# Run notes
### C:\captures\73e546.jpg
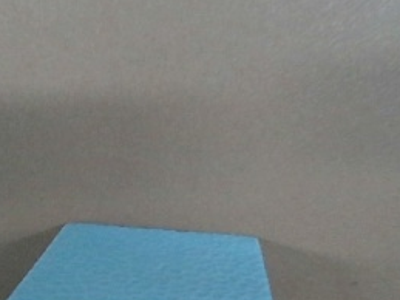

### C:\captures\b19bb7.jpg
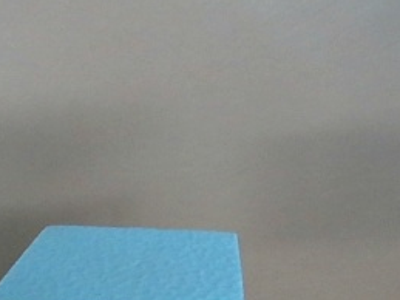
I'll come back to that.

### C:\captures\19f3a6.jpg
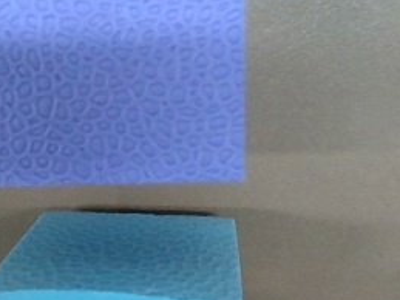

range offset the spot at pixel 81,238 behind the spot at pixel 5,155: 0.027 m.
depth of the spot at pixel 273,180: 0.193 m.
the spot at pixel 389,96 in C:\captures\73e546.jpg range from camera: 0.172 m.
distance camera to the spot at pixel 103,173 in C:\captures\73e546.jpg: 0.176 m.
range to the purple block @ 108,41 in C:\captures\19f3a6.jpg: 0.132 m.
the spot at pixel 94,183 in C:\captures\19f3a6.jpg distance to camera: 0.143 m.
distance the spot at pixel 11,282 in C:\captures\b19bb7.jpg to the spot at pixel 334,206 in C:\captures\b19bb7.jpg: 0.243 m.
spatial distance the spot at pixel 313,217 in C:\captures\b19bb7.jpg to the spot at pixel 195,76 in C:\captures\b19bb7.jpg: 0.107 m.
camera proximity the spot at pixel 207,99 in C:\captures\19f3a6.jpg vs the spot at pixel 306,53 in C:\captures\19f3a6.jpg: The spot at pixel 207,99 in C:\captures\19f3a6.jpg.
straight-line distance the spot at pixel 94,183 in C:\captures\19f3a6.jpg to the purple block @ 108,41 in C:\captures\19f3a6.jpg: 0.034 m.
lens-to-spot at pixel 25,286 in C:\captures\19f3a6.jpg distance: 0.132 m.
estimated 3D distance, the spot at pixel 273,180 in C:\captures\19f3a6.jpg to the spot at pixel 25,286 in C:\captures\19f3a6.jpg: 0.090 m.
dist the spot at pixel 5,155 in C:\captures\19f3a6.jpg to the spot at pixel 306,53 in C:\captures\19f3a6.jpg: 0.096 m.
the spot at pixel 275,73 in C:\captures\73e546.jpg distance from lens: 0.171 m.
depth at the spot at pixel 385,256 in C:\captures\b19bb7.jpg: 0.357 m.
